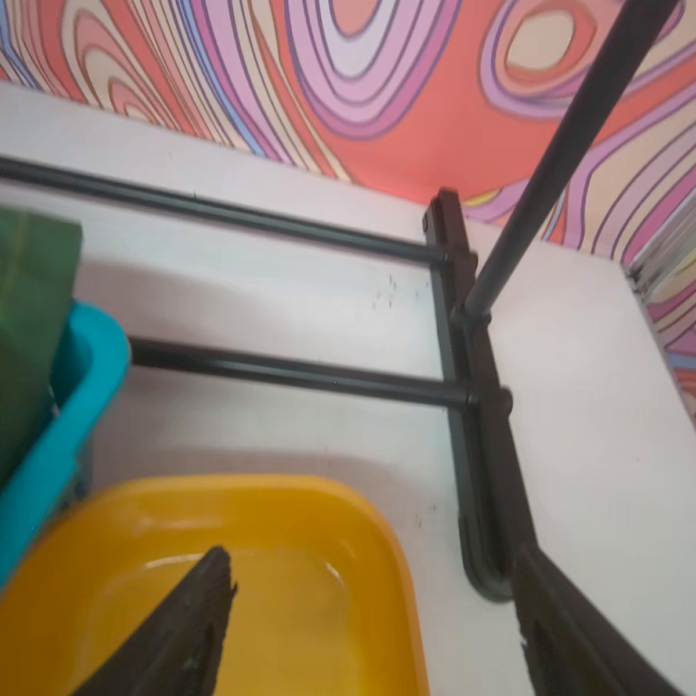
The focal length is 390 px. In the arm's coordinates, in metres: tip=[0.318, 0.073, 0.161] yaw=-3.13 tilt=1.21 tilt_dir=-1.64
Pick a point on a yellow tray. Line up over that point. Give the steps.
Yellow tray: pixel (321, 631)
Going straight down, the gripper lands at: (304, 652)
Offset right in the image ≈ 0.008 m
Offset up in the image ≈ 0.009 m
Image right, in the arm's axes = (cos(yaw), sin(yaw)) = (cos(-3.13), sin(-3.13)) = (-1.000, -0.012)
Image up, in the arm's axes = (-sin(yaw), cos(yaw)) = (0.012, -1.000)
Move = offset right × image right + offset up × image up = 0.008 × (-1.000, -0.012) + 0.009 × (0.012, -1.000) = (-0.008, -0.009) m
Target = tip + move = (0.318, 0.073) + (-0.008, -0.009) = (0.310, 0.064) m
Distance to move = √((-0.008)² + (-0.009)²) = 0.012 m
Lined up already (within 0.02 m)? 0.012 < 0.02, so yes
